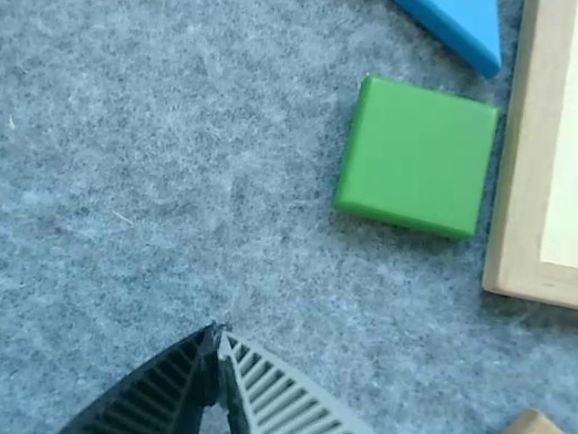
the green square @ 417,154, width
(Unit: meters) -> 0.04 m.
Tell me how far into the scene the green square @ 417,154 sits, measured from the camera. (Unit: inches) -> 5 in.
